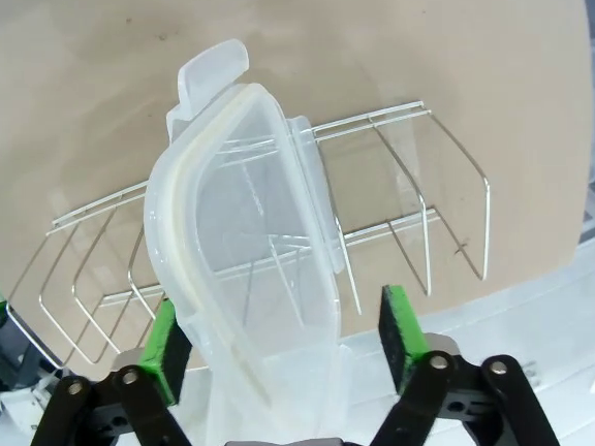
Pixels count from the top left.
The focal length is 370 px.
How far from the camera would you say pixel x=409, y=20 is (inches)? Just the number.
8.0
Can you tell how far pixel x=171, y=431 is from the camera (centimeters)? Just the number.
7.5
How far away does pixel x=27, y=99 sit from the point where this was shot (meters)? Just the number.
0.211
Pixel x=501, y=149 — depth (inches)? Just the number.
9.9
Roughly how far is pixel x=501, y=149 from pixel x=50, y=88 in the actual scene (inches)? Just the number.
13.0
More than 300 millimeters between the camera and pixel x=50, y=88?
no
